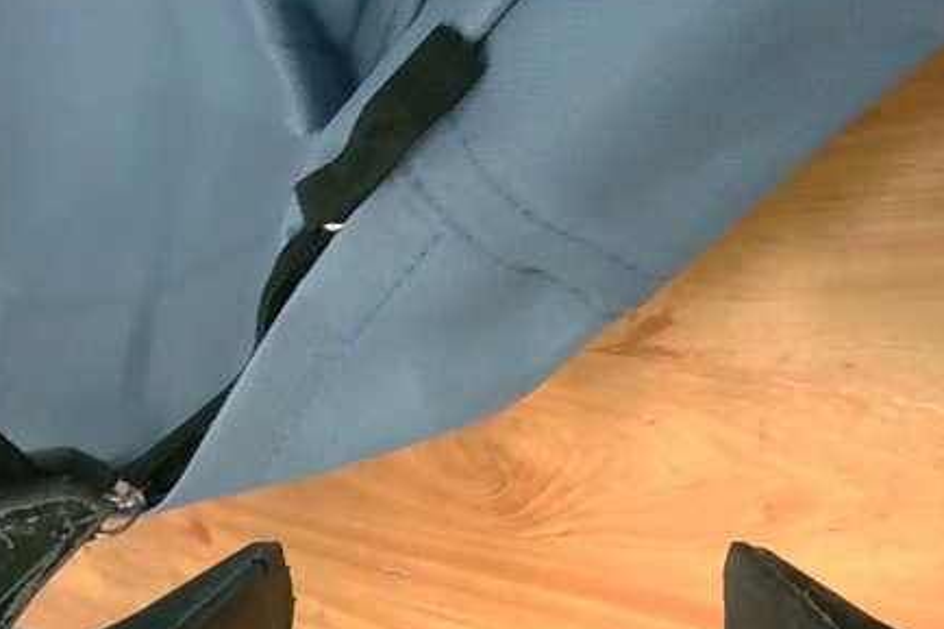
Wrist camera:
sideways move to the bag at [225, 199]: 65 mm to the left
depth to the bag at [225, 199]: 233 mm
